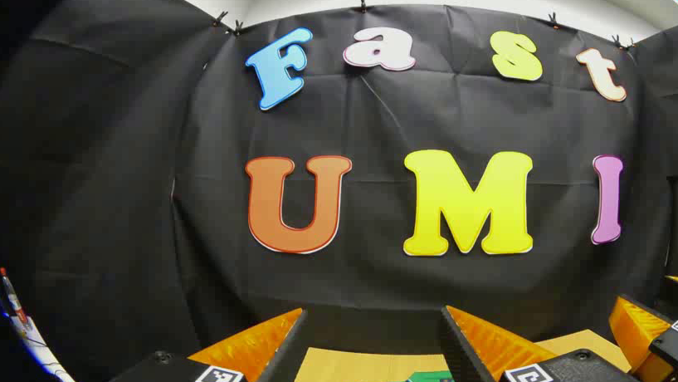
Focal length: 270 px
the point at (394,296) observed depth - 61.4 cm.
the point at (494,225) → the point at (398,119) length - 40.5 cm.
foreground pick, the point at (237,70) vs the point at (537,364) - The point at (537,364).
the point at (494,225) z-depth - 56.9 cm.
